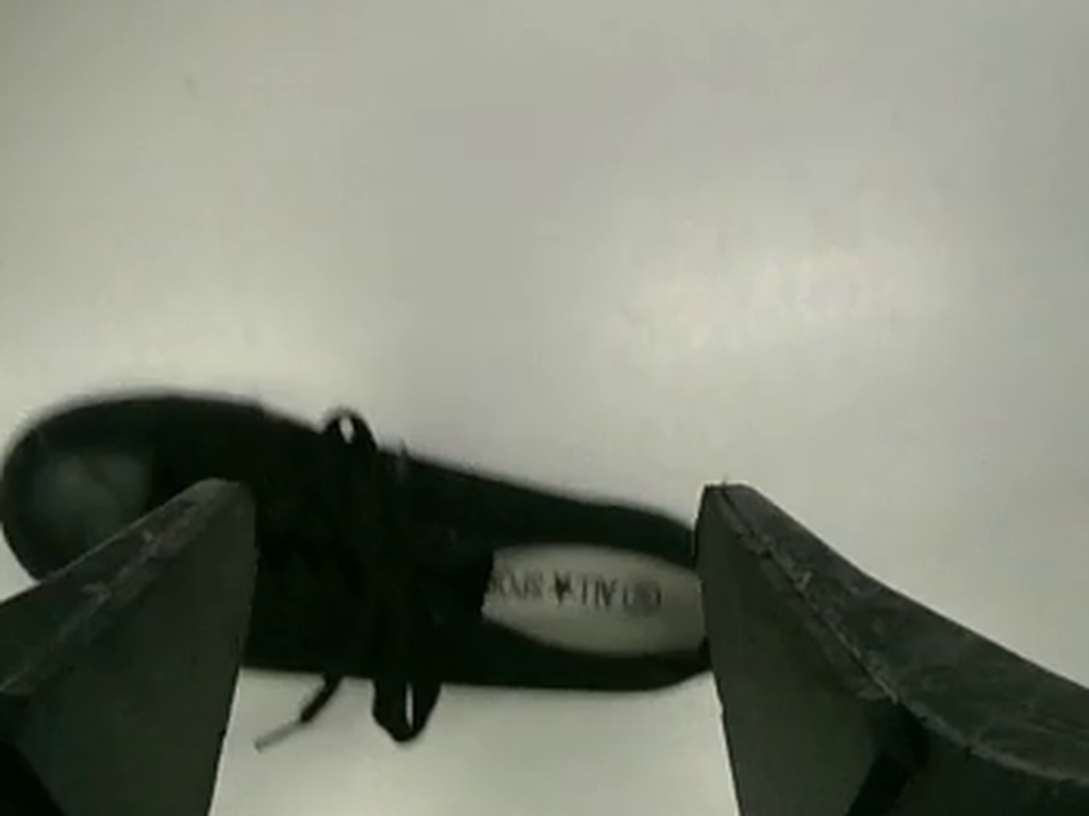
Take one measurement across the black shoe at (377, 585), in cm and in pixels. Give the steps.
Physical size ≈ 23.6 cm
Edges: (3, 464), (675, 683)
Apparent size = √((675 − 3)² + (683 − 464)²) = 707 px
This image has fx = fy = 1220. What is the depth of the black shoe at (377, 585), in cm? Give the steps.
Depth = focal length × physical size ÷ apparent size = 1220 × 23.6 ÷ 707 = 40.7 cm
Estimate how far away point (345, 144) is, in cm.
45.1
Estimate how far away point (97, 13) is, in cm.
44.8
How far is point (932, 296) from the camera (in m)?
0.467
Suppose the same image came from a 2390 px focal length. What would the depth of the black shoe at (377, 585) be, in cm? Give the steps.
Depth = focal length × physical size ÷ apparent size = 2390 × 23.6 ÷ 707 = 79.8 cm
